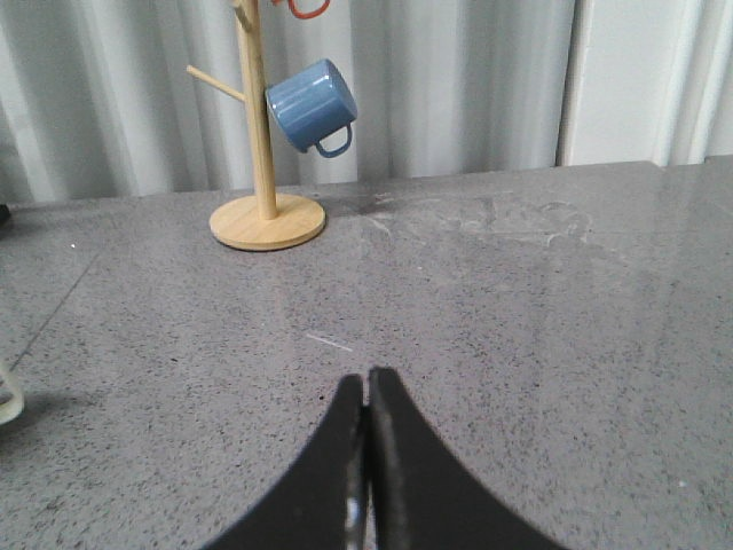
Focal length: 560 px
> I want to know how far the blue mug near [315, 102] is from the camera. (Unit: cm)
around 51.8 centimetres
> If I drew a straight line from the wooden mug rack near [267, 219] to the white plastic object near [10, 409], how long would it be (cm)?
around 30.5 centimetres
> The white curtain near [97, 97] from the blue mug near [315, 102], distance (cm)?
around 32.3 centimetres
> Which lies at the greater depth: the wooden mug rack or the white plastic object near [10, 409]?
the wooden mug rack
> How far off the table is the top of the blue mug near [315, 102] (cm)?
around 16.7 centimetres
